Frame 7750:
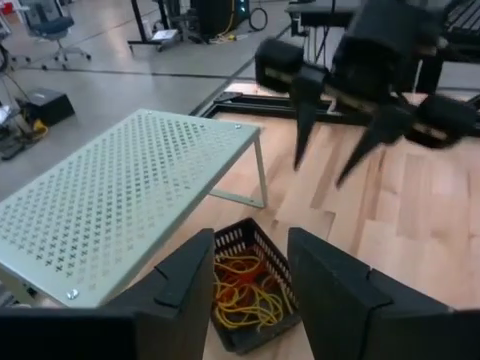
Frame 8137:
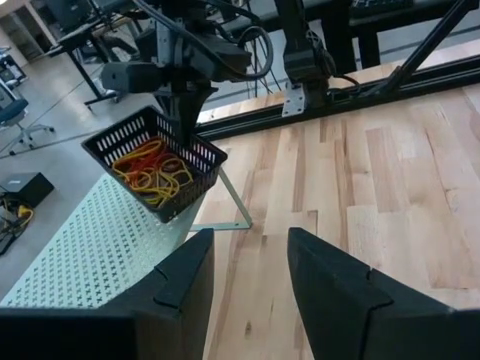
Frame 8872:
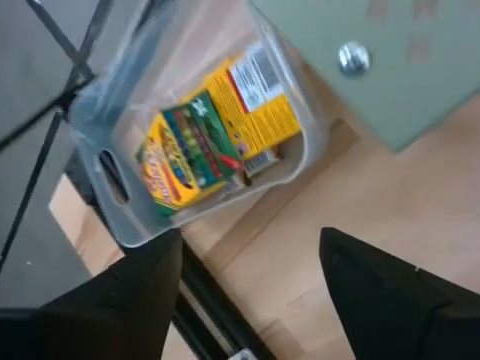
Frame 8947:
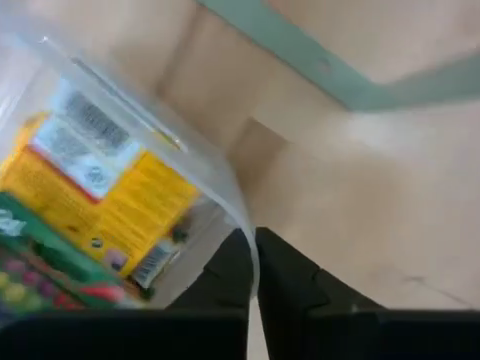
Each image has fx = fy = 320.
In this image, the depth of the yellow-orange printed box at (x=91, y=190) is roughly 0.124 metres.
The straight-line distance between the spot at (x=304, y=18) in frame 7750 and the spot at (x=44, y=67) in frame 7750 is 4.836 metres.
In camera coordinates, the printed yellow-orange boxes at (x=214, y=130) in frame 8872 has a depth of 0.259 metres.
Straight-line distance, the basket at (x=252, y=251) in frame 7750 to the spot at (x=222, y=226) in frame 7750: 0.078 metres.
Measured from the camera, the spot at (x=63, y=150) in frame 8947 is 0.122 metres away.
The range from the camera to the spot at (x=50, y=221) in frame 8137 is 2.751 metres.
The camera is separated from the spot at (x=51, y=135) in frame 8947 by 0.122 metres.
